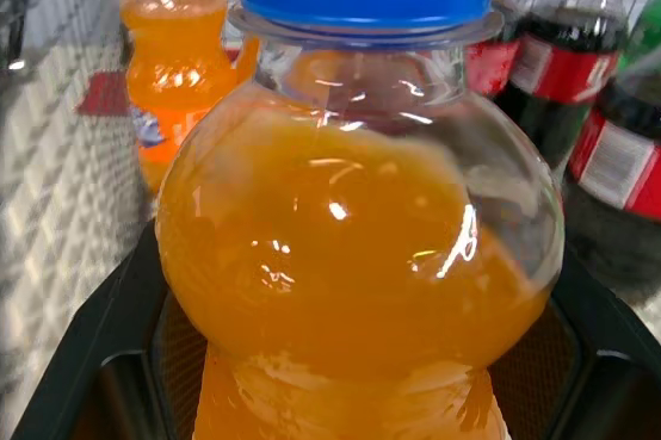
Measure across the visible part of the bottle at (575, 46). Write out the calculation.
Physical span ≈ 6.1 cm
Opposite edges: (521, 25), (615, 62)
Span in pixels = √((615 - 521)² + (62 - 25)²) = 101 px
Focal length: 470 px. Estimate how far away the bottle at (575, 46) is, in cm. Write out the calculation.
Depth = focal length × physical span / span in pixels = 470 × 6.1 / 101 = 28.4 cm
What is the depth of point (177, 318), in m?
0.065
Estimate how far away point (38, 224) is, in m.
0.278
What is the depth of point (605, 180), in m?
0.206
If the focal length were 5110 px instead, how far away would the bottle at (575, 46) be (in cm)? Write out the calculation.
Depth = focal length × physical span / span in pixels = 5110 × 6.1 / 101 = 308.6 cm
